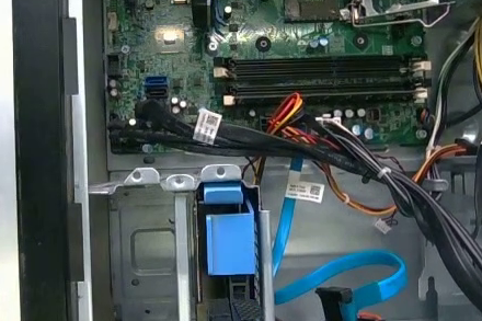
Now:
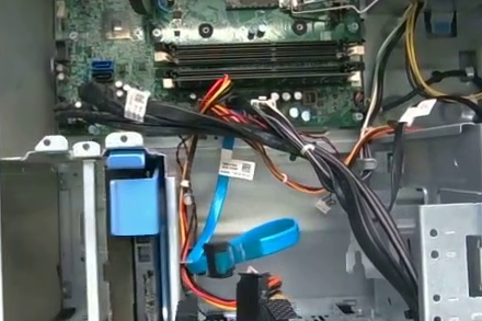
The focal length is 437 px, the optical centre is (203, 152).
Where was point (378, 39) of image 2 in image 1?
[440, 53]
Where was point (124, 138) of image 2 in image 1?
[221, 171]
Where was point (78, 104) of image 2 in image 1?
[132, 122]
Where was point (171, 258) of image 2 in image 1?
[266, 297]
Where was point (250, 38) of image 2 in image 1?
[309, 52]
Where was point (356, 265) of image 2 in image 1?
[429, 292]
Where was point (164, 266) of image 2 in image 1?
[260, 307]
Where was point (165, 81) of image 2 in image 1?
[226, 98]
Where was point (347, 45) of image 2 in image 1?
[412, 60]
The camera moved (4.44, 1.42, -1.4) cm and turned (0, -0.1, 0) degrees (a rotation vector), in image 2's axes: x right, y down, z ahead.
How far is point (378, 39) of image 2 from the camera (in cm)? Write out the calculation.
Same point in image 1: (440, 53)
Lens distortion: small
Without the rotation = (440, 53) rotated by (0, 0.1, 0) degrees = (441, 53)
Shift in x = 441 − 378 = 63 px
Pixels from centre = 441 − 203 = 238 px
Depth = (focal length × move right − pixels from centre × move ahead) / shift = (437 × 4.44 − 238 × (-1.4)) / 63 = (1940.28 − (-333.2)) / 63 = 2273.48 / 63 = 36.1 cm
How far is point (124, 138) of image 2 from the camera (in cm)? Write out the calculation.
Same point in image 1: (221, 171)
Lens distortion: small
Without the rotation = (221, 171) rotated by (0, 0.1, 0) degrees = (222, 171)
Shift in x = 222 − 124 = 98 px
Pixels from centre = 222 − 203 = 19 px
Depth = (focal length × move right − pixels from centre × move ahead) / shift = (437 × 4.44 − 19 × (-1.4)) / 98 = (1940.28 − (-26.6)) / 98 = 1966.88 / 98 = 20.1 cm
